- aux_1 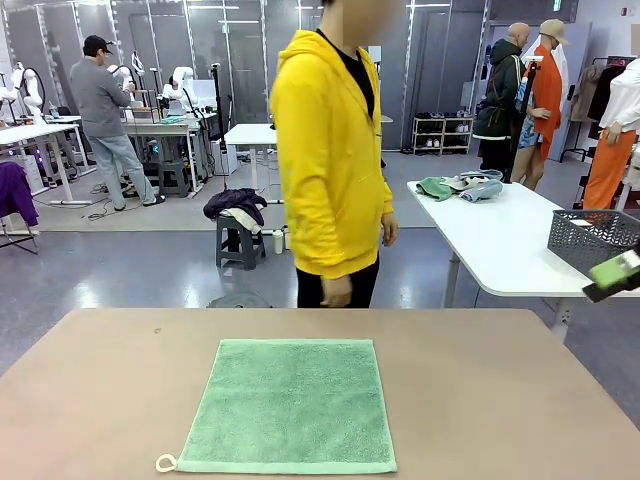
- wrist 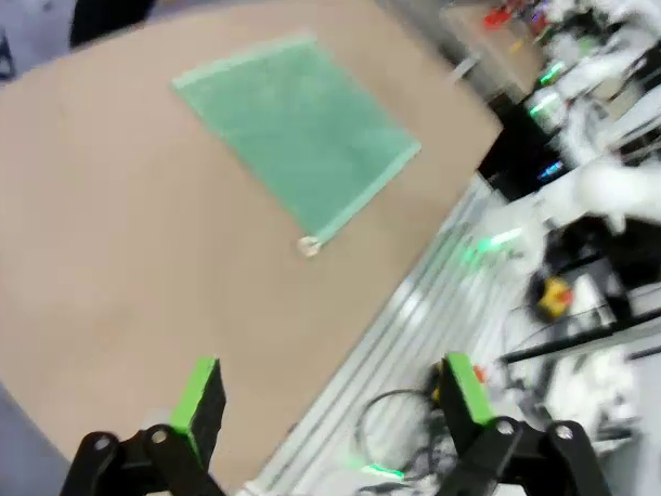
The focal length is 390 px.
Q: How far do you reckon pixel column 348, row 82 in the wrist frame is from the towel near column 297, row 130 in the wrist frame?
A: roughly 20.1 centimetres
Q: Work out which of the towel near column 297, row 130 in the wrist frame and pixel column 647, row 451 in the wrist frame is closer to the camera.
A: the towel near column 297, row 130 in the wrist frame
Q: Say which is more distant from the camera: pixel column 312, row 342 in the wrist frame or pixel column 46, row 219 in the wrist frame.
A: pixel column 312, row 342 in the wrist frame
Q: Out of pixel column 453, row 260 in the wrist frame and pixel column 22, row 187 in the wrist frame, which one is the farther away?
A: pixel column 453, row 260 in the wrist frame
